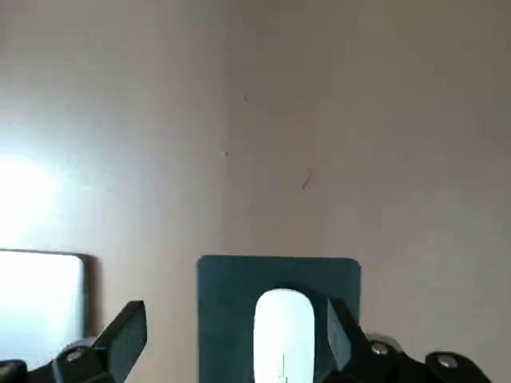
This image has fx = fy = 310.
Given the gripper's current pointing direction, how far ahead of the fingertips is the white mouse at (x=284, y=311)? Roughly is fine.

0.12 metres along the approach axis.

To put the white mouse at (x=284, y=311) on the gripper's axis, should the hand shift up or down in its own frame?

Move down.

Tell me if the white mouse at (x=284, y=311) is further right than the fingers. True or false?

True

